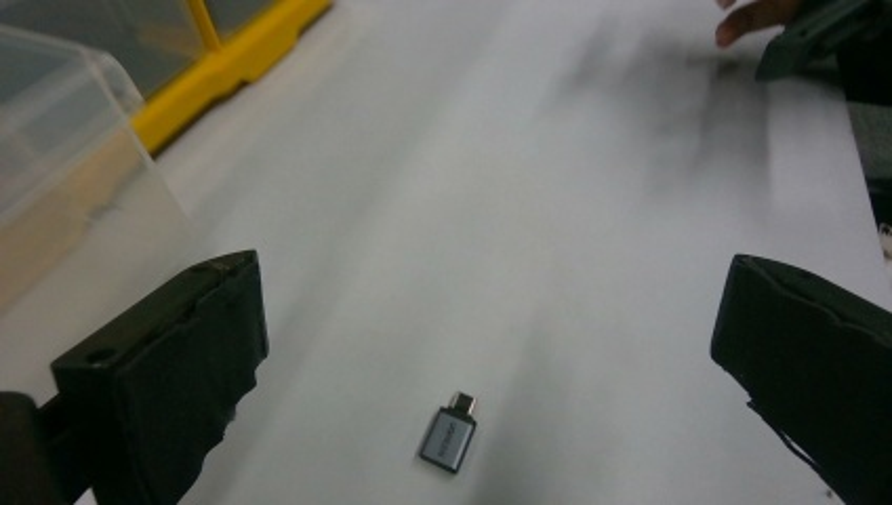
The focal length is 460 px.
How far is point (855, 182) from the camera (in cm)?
24.8
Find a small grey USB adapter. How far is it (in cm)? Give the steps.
Position in the image: (449, 434)
Edge pixels: (436, 463), (470, 395)
Apparent size = √((470 - 436)² + (463 - 395)²) = 76 px
Actual size ≈ 2.7 cm
Depth = focal length × actual size / apparent size = 460 × 2.7 / 76 = 16.3 cm
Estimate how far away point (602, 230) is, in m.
0.224
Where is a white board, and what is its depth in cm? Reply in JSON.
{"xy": [545, 158], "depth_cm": 25.5}
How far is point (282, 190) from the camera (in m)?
0.237
